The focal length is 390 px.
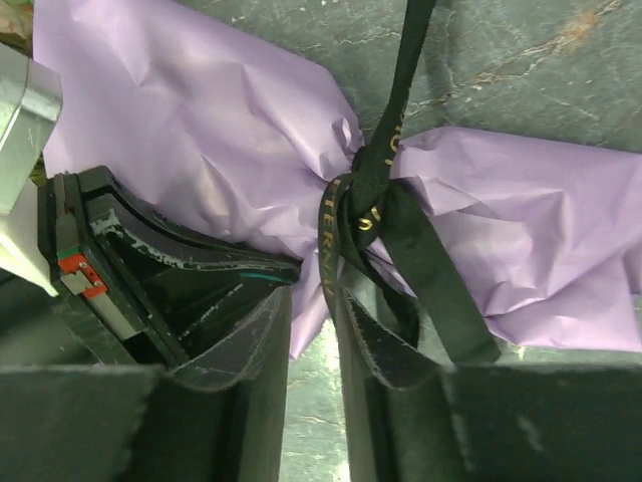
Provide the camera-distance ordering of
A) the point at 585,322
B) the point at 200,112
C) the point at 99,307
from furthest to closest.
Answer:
the point at 200,112 → the point at 585,322 → the point at 99,307

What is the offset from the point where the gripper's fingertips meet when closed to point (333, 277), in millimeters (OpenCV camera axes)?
(9, -3, 42)

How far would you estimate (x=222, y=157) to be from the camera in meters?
0.200

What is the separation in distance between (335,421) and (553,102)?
0.234m

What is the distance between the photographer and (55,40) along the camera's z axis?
0.196 metres

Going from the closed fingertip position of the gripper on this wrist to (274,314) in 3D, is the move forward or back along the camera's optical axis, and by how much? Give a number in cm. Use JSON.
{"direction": "back", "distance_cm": 3.7}

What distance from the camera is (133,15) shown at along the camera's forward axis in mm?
190

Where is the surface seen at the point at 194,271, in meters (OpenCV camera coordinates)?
(-0.059, 0.014, 0.183)

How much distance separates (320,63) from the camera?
0.236 metres

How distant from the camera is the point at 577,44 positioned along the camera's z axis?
0.632 ft

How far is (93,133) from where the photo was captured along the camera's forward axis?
196 millimetres

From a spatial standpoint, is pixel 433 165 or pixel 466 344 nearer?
pixel 433 165

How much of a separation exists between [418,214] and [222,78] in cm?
11.6

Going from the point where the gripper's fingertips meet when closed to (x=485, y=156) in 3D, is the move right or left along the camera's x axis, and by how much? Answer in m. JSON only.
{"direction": "right", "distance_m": 0.072}

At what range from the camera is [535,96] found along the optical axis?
202mm

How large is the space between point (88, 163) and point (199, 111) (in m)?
0.061

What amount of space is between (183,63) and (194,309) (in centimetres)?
12.3

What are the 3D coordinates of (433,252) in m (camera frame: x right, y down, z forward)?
(0.054, 0.005, 0.183)

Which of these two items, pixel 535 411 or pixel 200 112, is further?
pixel 200 112

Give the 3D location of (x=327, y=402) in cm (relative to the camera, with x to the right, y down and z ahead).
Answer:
(0.6, 11.0, 26.9)

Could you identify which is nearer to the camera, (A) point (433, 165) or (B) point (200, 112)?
(A) point (433, 165)

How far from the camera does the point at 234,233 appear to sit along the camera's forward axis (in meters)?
0.212

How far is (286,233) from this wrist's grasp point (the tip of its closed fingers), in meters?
0.063

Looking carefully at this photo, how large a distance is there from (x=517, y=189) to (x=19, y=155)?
0.176 meters

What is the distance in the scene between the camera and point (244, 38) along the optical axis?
0.640ft

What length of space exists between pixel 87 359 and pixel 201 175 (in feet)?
0.323

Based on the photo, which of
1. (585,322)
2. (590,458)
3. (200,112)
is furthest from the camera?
(200,112)
